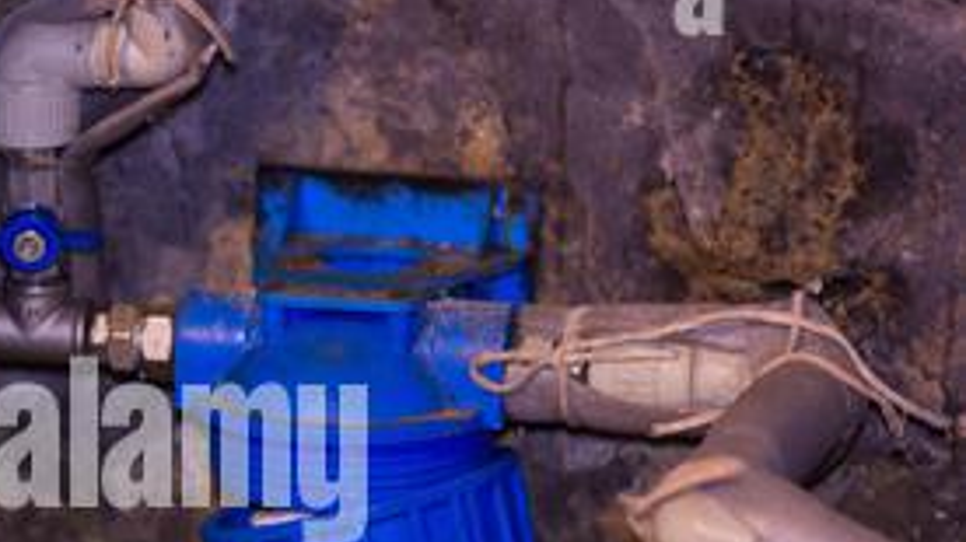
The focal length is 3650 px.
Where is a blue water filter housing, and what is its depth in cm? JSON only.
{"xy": [418, 382], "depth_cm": 143.0}
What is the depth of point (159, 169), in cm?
157.6
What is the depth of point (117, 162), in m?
1.577
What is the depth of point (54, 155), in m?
1.497
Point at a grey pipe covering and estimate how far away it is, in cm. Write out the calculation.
Location: (631, 323)
Edge pixels: (509, 396), (827, 344)
Span in the image = sqrt((827 - 509)^2 + (396 - 344)^2) = 322 px
Physical span: about 12.9 cm
Distance from the camera = focal length * physical span / span in the image = 3650 * 12.9 / 322 = 146.2 cm
